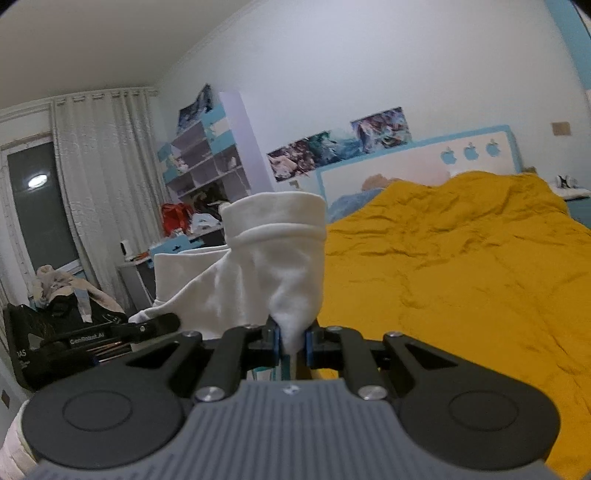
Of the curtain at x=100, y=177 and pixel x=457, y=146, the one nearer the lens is pixel x=457, y=146.
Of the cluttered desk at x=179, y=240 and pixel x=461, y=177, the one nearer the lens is pixel x=461, y=177.
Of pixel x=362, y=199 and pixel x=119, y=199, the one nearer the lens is pixel x=362, y=199.
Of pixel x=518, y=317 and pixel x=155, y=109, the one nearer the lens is pixel x=518, y=317.
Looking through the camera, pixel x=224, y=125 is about 2.20 m away.
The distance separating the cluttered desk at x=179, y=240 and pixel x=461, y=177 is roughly 2.11 m.
